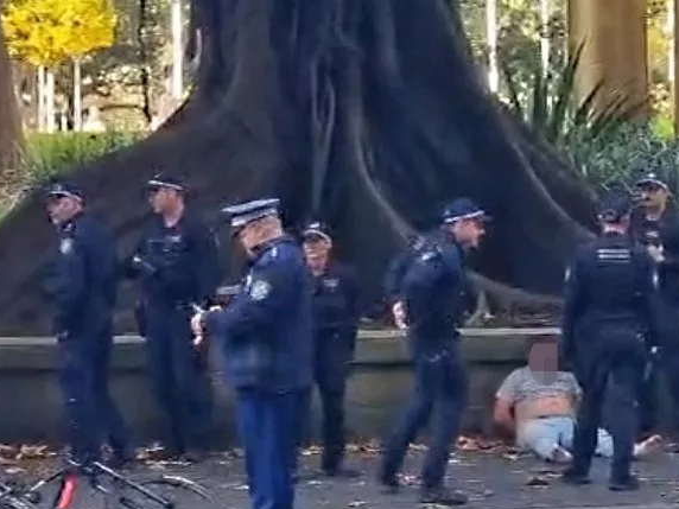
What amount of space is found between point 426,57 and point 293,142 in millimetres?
1300

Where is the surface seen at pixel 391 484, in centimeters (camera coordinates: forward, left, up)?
(1560, -30, -136)

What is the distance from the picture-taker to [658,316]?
635 inches

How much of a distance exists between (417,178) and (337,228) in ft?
3.13

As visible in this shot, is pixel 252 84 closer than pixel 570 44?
Yes

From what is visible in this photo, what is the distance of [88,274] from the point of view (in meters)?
15.9

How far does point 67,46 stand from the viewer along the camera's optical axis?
62.5 m

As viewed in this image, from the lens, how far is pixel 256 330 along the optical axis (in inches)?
512

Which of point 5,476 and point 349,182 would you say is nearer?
point 5,476

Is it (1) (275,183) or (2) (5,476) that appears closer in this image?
(2) (5,476)

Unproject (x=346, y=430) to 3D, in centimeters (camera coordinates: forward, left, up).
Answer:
(1746, -4, -116)

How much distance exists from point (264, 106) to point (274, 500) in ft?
22.1

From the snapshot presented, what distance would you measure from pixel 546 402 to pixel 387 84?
3687 millimetres

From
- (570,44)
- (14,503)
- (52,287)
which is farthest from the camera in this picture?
(570,44)

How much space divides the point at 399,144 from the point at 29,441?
4.19 m

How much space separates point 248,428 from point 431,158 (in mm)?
7161

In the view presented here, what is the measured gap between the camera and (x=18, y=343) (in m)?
17.5

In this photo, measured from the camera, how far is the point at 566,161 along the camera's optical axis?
2150 centimetres

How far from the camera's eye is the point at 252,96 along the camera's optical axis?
63.9 feet

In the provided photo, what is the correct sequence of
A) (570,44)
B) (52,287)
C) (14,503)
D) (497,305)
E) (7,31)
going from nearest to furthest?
(14,503)
(52,287)
(497,305)
(570,44)
(7,31)

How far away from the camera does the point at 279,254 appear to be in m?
13.0

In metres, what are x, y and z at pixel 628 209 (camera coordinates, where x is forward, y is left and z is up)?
(15.38, -1.68, 0.26)

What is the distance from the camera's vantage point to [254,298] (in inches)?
511
